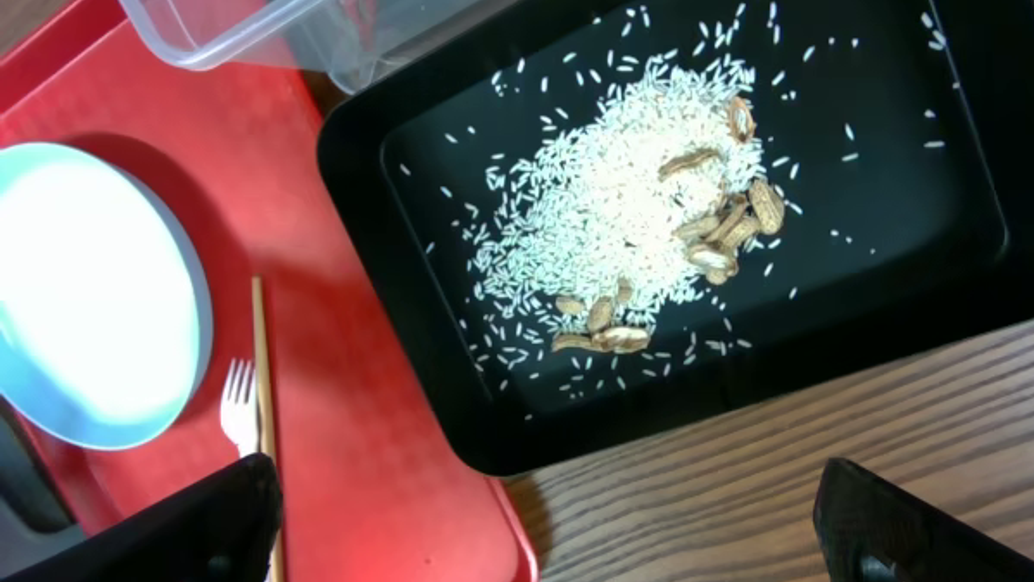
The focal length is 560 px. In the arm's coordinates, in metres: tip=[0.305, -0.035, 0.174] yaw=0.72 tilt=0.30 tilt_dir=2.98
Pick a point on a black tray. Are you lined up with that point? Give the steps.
Black tray: pixel (914, 142)
Where the gripper would land: (622, 280)
Gap right in the picture ≈ 0.120 m
Gap up in the picture ≈ 0.064 m
Picture right, in the arm's axes = (cos(yaw), sin(yaw)) = (cos(0.72), sin(0.72)) = (0.752, 0.659)
Picture up, in the arm's axes = (-sin(yaw), cos(yaw)) = (-0.659, 0.752)
Move = gap right · picture right + gap up · picture up = 0.120 · (0.752, 0.659) + 0.064 · (-0.659, 0.752) = (0.048, 0.127) m
Target = tip + move = (0.305, -0.035) + (0.048, 0.127) = (0.353, 0.092) m
Length of the move = √(0.048² + 0.127²) = 0.136 m
Lined up (within 0.02 m)? 0.136 ≥ 0.02, so no
